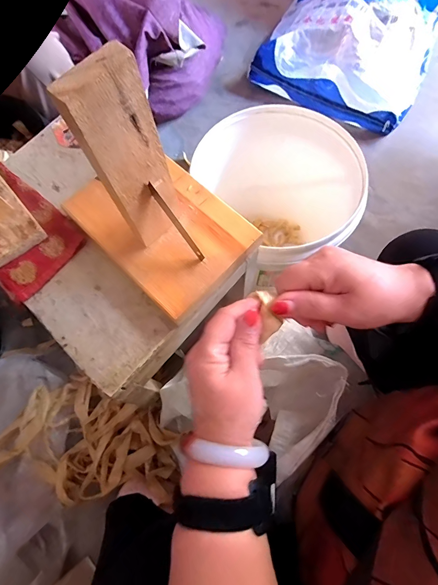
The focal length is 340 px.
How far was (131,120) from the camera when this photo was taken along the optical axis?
255 mm

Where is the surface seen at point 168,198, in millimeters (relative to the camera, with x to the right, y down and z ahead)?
(-53, -99, 357)

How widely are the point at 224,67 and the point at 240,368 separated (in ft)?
3.739

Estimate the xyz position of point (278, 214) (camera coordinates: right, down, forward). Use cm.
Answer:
(15.4, -20.0, 87.7)

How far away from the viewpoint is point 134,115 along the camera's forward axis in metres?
0.253

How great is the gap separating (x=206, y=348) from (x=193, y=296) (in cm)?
10.9

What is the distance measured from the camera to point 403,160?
0.948m

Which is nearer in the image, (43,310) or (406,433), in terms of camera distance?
(406,433)

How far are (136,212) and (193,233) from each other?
78 mm

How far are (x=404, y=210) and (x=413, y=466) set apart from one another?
2.742 ft

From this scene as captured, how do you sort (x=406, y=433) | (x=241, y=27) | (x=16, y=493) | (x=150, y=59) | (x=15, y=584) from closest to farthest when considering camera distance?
(x=406, y=433) < (x=15, y=584) < (x=16, y=493) < (x=150, y=59) < (x=241, y=27)

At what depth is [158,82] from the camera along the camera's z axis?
934 millimetres

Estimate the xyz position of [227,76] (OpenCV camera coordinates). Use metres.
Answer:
(0.028, -0.704, 1.109)

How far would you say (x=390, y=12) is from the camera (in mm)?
1016

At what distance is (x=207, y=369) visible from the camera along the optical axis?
0.860ft

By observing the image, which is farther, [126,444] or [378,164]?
[378,164]

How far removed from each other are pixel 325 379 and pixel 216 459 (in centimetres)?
27.4

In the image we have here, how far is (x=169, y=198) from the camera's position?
0.358 m

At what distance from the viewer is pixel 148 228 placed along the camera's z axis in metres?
0.364

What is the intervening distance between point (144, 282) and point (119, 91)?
0.189 m

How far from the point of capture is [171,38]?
0.876m

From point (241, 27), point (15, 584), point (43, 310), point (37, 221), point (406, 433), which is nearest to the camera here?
point (406, 433)

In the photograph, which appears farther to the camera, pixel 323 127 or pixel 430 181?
pixel 430 181
